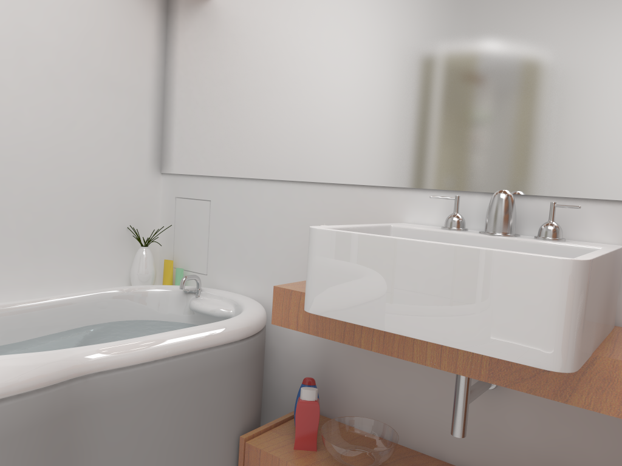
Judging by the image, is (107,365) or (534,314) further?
(107,365)

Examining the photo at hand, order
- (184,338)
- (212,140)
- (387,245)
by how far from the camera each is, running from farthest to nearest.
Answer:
(212,140) → (184,338) → (387,245)

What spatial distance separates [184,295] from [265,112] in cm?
82

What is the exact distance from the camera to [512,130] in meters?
1.58

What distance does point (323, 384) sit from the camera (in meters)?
2.03

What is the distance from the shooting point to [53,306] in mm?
1938

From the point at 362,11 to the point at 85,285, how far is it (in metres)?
1.57

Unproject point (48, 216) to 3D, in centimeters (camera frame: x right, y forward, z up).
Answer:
(-104, 214, 7)

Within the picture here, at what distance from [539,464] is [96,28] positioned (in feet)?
7.44

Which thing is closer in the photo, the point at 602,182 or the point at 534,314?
the point at 534,314

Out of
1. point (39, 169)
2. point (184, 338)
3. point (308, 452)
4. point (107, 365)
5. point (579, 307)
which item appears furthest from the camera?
point (39, 169)

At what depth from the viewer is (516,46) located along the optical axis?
5.13 feet

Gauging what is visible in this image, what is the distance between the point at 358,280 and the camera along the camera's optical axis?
1276 mm

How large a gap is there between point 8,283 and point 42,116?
25.6 inches

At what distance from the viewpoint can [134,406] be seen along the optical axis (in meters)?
1.48

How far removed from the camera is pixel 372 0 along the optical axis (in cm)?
184

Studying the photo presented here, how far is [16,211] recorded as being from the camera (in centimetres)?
204

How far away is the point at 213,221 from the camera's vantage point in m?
2.36

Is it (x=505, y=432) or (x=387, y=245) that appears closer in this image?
(x=387, y=245)

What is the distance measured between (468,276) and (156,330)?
1.37 meters

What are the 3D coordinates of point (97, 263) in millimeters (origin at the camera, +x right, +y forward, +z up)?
(-926, 2336, -133)

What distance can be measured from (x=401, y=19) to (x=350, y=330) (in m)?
1.03

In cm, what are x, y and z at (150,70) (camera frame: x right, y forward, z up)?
(-73, 245, 74)
